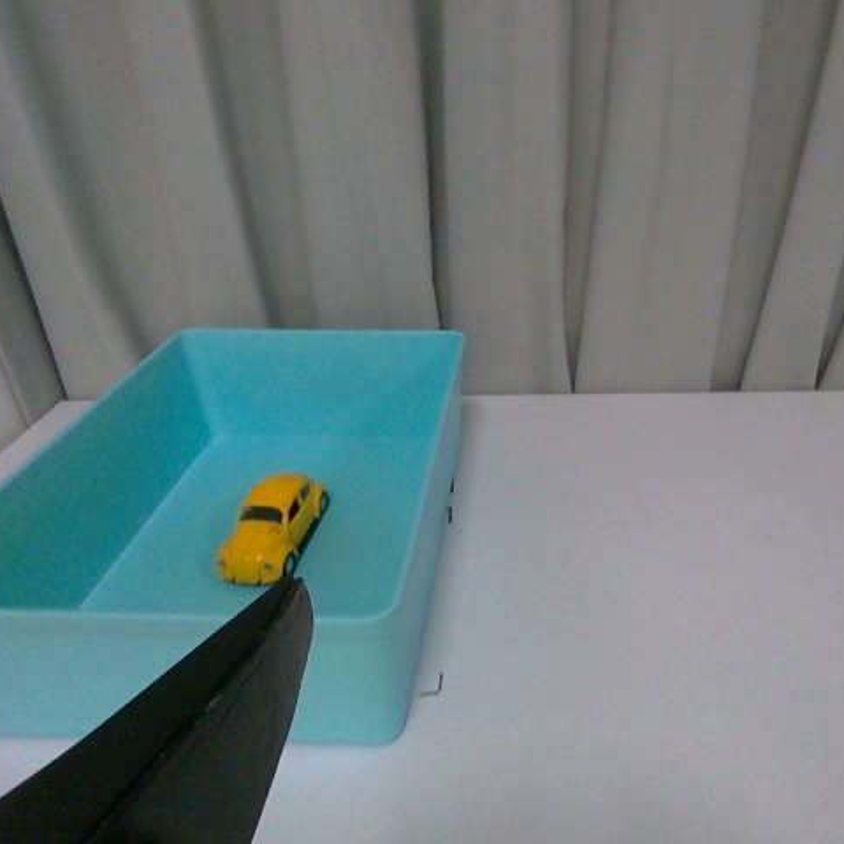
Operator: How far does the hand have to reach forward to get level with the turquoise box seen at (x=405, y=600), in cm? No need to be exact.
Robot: Estimated 16 cm.
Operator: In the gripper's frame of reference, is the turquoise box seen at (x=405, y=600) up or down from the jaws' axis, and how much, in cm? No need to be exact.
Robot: Go 15 cm down.
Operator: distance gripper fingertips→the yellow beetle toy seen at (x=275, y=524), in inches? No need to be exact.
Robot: 15 in away.
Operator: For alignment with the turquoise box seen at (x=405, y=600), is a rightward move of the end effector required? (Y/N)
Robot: N
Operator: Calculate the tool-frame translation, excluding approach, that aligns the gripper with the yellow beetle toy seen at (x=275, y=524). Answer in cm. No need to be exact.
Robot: Go 16 cm left and 21 cm down.
